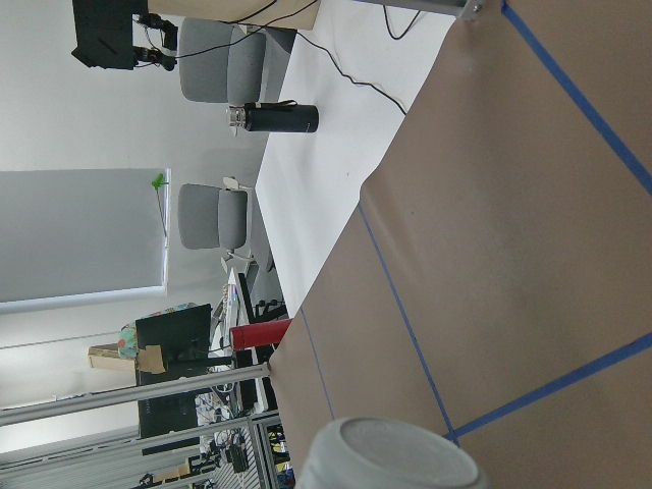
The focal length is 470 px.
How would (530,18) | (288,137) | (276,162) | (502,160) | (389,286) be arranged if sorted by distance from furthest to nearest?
(276,162) > (288,137) > (389,286) > (502,160) > (530,18)

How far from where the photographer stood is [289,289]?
1.516 metres

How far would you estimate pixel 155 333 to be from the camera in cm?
206.7

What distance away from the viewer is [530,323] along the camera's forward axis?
497 millimetres

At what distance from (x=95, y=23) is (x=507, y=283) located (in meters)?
1.026

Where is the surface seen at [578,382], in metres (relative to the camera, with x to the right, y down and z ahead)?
(0.240, 0.133, 0.449)

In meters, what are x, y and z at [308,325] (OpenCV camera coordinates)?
(-0.045, 0.194, 1.108)

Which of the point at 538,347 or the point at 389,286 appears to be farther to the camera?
the point at 389,286

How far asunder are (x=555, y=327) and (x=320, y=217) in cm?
82.9

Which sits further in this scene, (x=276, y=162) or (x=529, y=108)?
(x=276, y=162)

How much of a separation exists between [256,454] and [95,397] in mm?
808

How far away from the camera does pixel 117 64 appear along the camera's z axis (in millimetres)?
1133

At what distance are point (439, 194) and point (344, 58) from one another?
0.570m

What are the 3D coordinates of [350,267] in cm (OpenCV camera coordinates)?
(4.4, 4.5, 87.4)

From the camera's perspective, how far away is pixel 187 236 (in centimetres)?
302.8

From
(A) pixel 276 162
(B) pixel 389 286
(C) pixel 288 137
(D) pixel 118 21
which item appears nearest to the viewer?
(B) pixel 389 286

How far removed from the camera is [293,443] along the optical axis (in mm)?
1279

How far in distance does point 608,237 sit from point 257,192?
1472 millimetres

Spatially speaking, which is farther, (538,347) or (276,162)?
(276,162)

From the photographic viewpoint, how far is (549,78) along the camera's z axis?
0.450m

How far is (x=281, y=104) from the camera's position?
1177mm

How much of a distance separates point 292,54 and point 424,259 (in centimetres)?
90.6

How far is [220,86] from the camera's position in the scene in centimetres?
255.4
